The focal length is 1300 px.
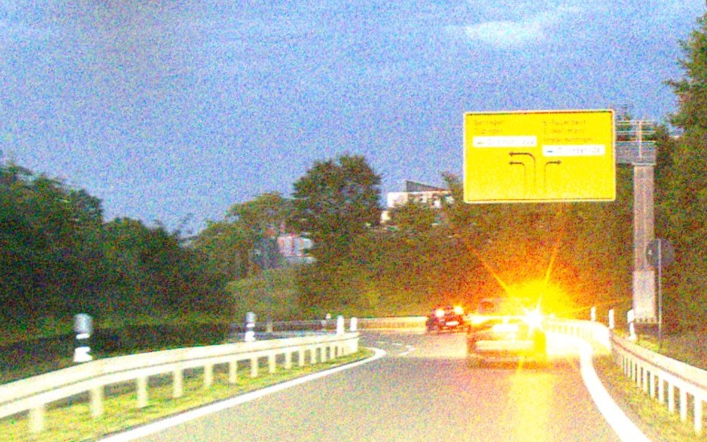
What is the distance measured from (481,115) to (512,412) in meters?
36.1

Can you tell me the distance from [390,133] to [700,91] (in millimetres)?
17142

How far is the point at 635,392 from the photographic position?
818 inches

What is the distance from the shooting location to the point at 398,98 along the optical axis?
5263cm

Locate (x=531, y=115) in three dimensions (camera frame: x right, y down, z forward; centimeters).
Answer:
(720, -406, 5249)

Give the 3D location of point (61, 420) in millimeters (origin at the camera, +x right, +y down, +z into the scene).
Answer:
(-3477, 2266, 15450)

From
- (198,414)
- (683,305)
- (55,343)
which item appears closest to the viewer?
(198,414)

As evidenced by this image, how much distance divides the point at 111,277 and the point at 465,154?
922 inches

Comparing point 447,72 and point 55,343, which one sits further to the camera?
point 447,72

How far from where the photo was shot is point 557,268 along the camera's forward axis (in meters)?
74.7

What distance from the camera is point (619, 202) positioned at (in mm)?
63435

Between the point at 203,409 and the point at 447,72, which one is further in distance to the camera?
the point at 447,72

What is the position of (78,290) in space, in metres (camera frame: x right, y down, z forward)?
(-6.94, 1.68, 32.89)

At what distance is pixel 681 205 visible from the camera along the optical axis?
51793 millimetres

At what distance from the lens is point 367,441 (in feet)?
44.9

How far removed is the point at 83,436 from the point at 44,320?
12505mm

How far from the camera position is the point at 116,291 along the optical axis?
32.1 meters

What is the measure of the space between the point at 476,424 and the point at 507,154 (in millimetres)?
37546

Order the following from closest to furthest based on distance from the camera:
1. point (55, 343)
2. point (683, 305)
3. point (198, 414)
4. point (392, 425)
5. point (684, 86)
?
point (392, 425) < point (198, 414) < point (55, 343) < point (684, 86) < point (683, 305)

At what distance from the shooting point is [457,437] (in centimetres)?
1392

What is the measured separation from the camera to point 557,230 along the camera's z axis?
77.5 metres

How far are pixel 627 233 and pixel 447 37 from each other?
1723cm

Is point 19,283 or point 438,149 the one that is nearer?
point 19,283
